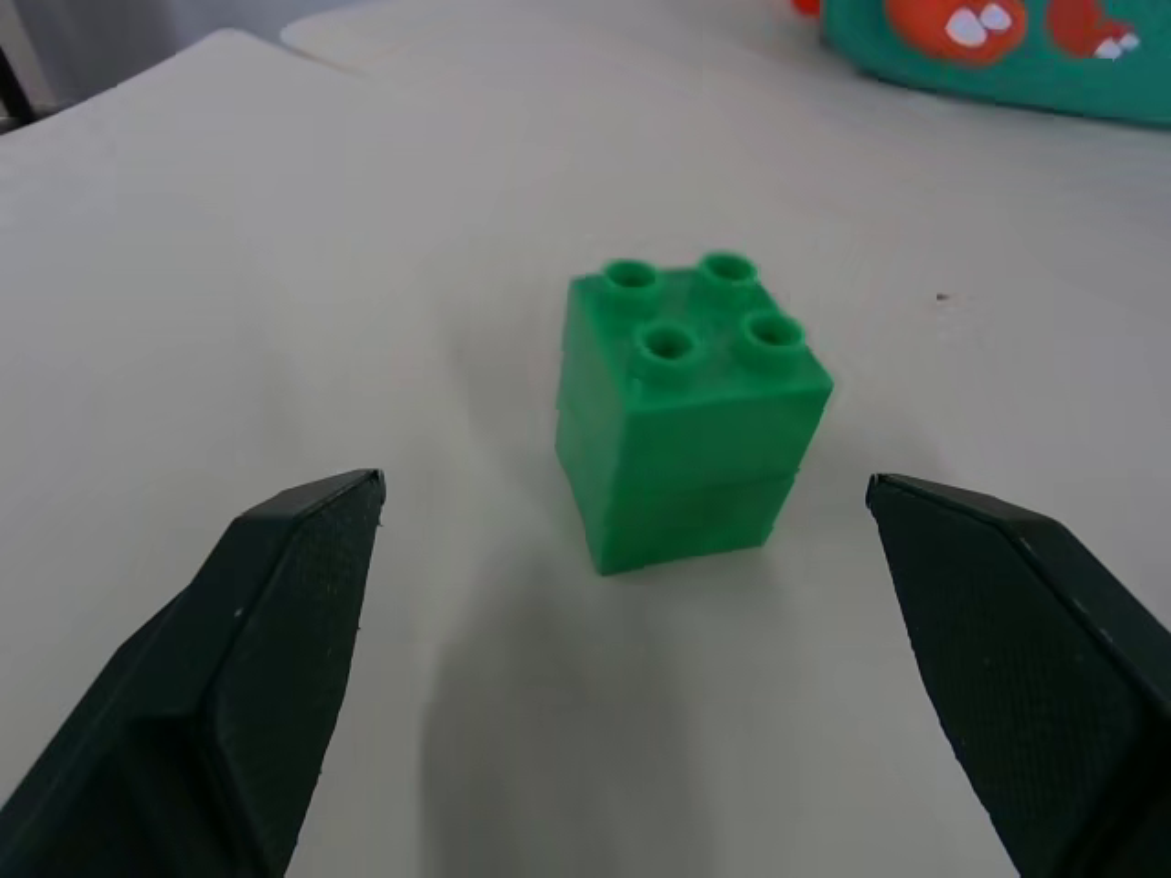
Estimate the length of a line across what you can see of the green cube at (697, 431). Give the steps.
True span: about 5.1 cm
Edge pixels: (666, 269), (721, 551)
Apparent span = sqrt((721 - 666)^2 + (551 - 269)^2) = 287 px
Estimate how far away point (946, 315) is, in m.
0.189
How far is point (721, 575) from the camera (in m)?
0.129
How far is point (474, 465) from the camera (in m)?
0.143
